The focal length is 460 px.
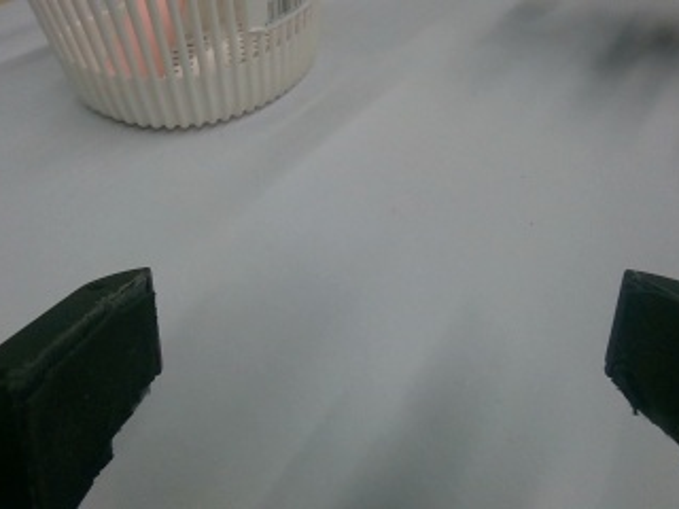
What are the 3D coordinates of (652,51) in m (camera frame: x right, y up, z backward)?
(0.225, 0.145, -0.326)

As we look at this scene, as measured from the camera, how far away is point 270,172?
0.229m

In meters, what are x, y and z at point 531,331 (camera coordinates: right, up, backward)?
(0.074, -0.030, -0.177)

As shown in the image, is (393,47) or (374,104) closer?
(374,104)

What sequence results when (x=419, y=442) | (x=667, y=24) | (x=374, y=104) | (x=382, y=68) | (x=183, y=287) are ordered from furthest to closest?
(x=667, y=24), (x=382, y=68), (x=374, y=104), (x=183, y=287), (x=419, y=442)

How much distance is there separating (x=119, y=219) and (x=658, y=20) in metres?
0.418

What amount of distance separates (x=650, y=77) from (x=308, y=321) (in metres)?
0.293

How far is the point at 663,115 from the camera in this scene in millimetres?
277

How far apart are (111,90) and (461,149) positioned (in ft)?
0.589

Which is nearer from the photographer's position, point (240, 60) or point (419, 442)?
point (419, 442)

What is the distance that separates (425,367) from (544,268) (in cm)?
7.4

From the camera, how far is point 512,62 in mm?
310

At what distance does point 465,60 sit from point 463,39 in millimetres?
30

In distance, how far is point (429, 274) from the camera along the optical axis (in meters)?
0.193

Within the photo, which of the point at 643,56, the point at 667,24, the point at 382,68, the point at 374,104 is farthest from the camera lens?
the point at 667,24

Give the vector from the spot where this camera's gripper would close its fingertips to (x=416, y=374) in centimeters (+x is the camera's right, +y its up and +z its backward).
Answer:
(1.7, -3.5, -5.0)

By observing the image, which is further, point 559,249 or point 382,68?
point 382,68

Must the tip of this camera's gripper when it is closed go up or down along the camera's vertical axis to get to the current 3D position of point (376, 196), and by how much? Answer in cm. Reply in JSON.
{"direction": "up", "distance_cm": 3.6}

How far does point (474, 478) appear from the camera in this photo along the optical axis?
0.142 m

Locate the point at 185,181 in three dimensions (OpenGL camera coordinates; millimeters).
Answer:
(-74, 35, -222)

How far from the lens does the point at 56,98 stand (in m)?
0.260

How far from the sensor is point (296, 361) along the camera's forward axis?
0.543ft

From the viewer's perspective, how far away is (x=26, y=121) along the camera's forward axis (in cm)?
24.6

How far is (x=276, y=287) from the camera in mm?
185

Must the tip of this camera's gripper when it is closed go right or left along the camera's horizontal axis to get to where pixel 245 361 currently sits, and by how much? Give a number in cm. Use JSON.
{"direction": "left", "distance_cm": 4.4}

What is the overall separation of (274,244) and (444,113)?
0.450ft

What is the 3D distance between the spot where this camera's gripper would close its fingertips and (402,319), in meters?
0.069
